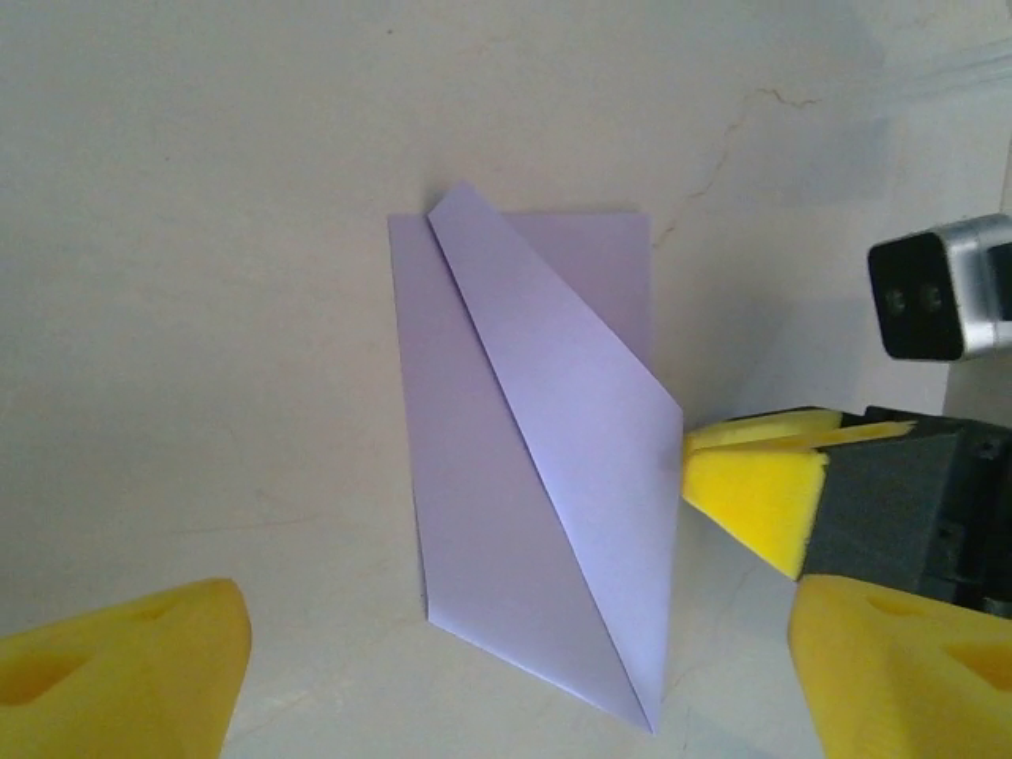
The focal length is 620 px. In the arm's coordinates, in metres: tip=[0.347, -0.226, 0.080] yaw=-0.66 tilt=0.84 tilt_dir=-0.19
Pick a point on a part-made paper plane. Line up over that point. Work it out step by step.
Part-made paper plane: pixel (530, 497)
Spot straight below the gripper: (320, 517)
Offset right in the image: about 0.066 m
Offset up in the image: about -0.010 m (measured parallel to the ground, though from here the point appears above the landing spot)
Image right, in the arm's axes = (cos(yaw), sin(yaw)) = (cos(-0.66), sin(-0.66)) = (0.790, -0.613)
Image up, in the arm's axes = (-sin(yaw), cos(yaw)) = (0.613, 0.790)
Move = offset right * image right + offset up * image up = 0.066 * (0.790, -0.613) + (-0.010) * (0.613, 0.790) = (0.046, -0.048) m
Target = tip + move = (0.347, -0.226) + (0.046, -0.048) = (0.393, -0.274) m
Length of the move = sqrt(0.046^2 + (-0.048)^2) = 0.066 m
Already lined up (within 0.02 m)? 0.066 >= 0.02, so no
